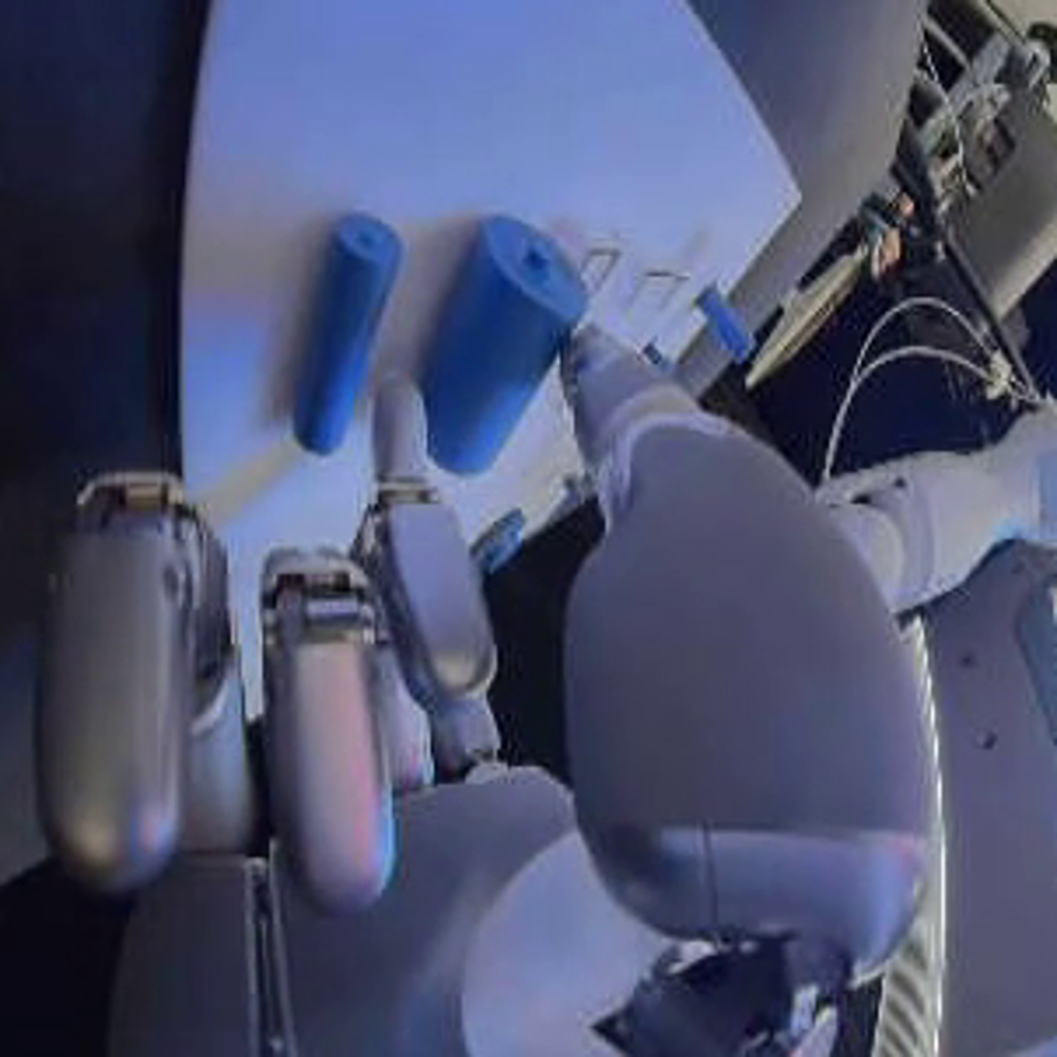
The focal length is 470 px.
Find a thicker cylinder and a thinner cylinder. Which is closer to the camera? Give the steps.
Thicker cylinder: at (495, 337), depth ≈ 12.4 cm
Thinner cylinder: at (348, 330), depth ≈ 9.1 cm
Comparison: 9.1 < 12.4
Answer: thinner cylinder
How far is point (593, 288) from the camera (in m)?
0.157
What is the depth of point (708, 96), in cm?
13.7
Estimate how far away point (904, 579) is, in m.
0.314
